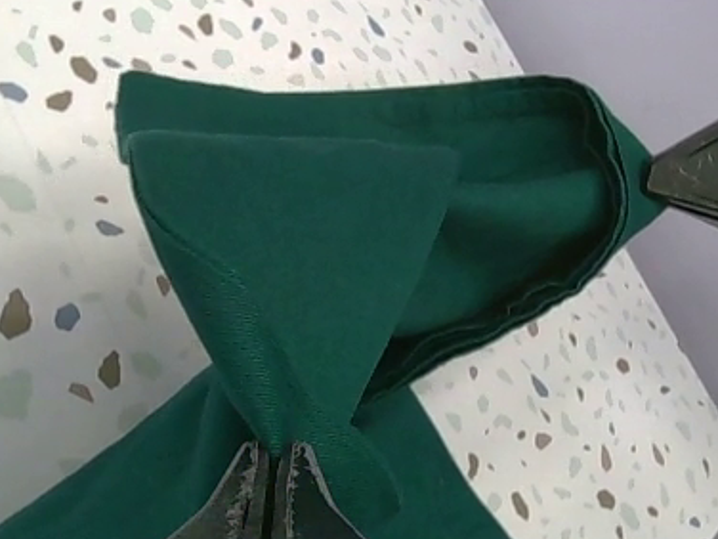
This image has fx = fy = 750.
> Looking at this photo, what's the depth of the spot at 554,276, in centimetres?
approx. 27.7 cm
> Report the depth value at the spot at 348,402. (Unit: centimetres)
approx. 16.3 cm
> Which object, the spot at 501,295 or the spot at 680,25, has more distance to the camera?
the spot at 680,25
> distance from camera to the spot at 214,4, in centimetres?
approx. 53.6 cm
